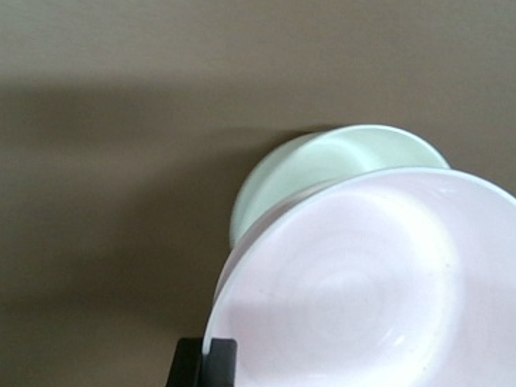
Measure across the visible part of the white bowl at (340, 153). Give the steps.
Physical size ≈ 10.4 cm
Opposite edges: (235, 201), (415, 136)
Apparent size = √((415 - 235)² + (201 - 136)²) = 191 px
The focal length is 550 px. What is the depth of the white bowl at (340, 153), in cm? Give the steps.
Distance = focal length × physical size / apparent size = 550 × 10.4 / 191 = 29.9 cm
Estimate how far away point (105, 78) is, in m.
0.245
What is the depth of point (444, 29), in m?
0.292
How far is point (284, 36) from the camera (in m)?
0.266
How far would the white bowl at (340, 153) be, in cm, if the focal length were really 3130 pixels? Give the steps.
Distance = focal length × physical size / apparent size = 3130 × 10.4 / 191 = 170.4 cm
